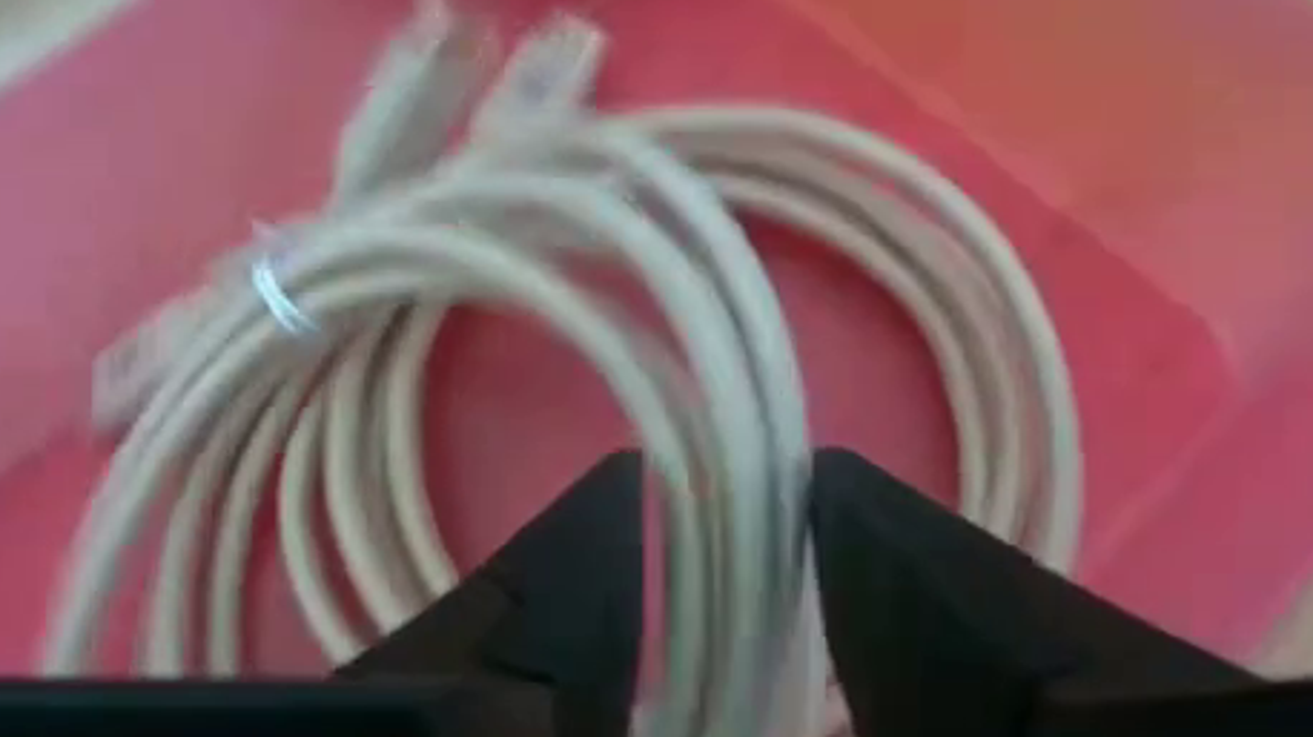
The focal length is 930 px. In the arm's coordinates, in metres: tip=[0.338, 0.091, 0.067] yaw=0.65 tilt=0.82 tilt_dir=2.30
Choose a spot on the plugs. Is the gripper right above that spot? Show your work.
Plugs: at (548, 75)
Going straight down, the gripper lands at: (734, 503)
Offset right in the image ≈ -0.037 m
Offset up in the image ≈ 0.113 m
Image right, in the arm's axes = (cos(yaw), sin(yaw)) = (cos(0.65), sin(0.65)) = (0.796, 0.605)
Image up, in the arm's axes = (-sin(yaw), cos(yaw)) = (-0.605, 0.796)
Move = offset right * image right + offset up * image up = -0.037 * (0.796, 0.605) + 0.113 * (-0.605, 0.796) = (-0.098, 0.068) m
Goal = tip + move = (0.338, 0.091) + (-0.098, 0.068) = (0.240, 0.159) m
Distance to move = sqrt((-0.098)^2 + 0.068^2) = 0.119 m
Lined up (within 0.02 m)? 0.119 >= 0.02, so no
